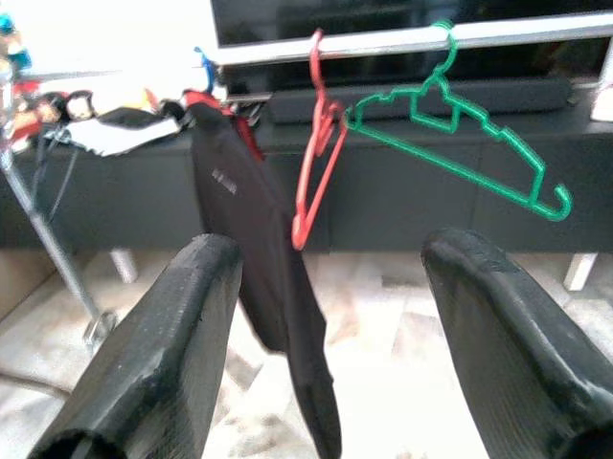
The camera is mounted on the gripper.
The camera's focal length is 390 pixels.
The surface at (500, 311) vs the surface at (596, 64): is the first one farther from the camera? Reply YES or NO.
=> NO
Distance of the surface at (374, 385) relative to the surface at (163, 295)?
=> around 103.7 cm
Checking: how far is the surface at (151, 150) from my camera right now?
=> around 100.5 cm
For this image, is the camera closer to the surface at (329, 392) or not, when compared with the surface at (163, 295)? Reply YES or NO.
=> NO
